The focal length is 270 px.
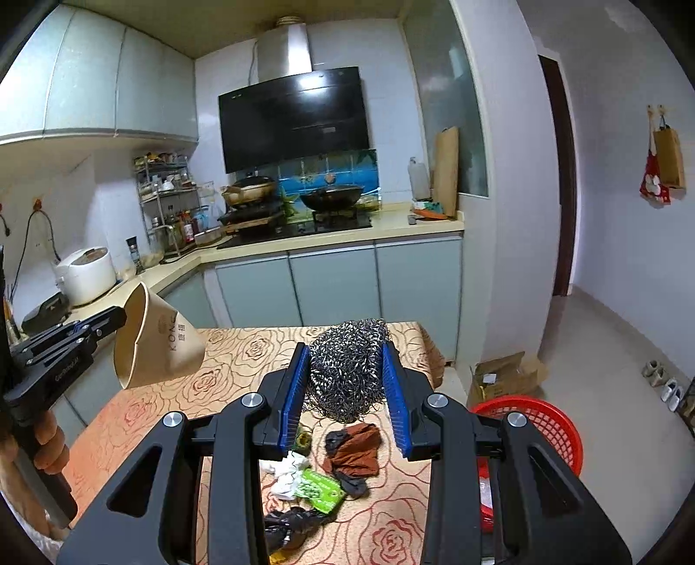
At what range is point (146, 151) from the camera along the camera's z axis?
103.7cm

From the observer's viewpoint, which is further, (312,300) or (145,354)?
(312,300)

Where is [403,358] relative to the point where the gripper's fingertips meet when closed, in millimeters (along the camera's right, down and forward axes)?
(107, 98, 342)

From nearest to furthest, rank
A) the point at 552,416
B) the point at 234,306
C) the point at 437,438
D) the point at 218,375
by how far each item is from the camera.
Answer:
1. the point at 437,438
2. the point at 552,416
3. the point at 218,375
4. the point at 234,306

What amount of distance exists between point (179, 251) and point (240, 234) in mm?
371

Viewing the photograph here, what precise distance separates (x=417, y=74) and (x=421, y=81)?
0.272ft

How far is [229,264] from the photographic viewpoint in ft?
3.686

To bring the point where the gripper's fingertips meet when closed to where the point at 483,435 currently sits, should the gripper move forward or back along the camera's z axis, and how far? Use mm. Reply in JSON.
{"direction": "back", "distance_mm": 66}

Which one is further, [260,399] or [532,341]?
[532,341]

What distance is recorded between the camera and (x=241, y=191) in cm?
116.0

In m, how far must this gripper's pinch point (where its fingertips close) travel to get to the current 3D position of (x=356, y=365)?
0.010

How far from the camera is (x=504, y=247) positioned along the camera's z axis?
79.5 centimetres

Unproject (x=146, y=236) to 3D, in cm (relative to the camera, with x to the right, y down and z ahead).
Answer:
(-108.1, -26.8, 114.8)

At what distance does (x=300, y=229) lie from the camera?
4.058 feet

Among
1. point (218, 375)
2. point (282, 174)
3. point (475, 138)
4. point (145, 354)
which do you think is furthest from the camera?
point (282, 174)

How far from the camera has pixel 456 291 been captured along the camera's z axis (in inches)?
45.31

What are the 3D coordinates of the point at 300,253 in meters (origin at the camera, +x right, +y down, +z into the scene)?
(-0.184, -0.133, 1.102)

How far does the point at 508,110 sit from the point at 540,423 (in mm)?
879

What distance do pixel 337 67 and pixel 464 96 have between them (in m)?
0.918

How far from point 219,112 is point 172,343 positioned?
1.586m

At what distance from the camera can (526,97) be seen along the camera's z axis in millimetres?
578

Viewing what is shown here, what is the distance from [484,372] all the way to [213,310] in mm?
1295

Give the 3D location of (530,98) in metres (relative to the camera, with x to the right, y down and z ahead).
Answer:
(0.634, -0.641, 0.576)

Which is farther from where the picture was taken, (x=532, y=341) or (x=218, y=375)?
(x=532, y=341)

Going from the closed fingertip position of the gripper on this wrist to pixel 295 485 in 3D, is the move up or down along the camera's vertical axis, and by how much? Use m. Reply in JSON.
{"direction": "down", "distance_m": 0.188}

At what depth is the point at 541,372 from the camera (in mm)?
835

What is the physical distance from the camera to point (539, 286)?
842mm
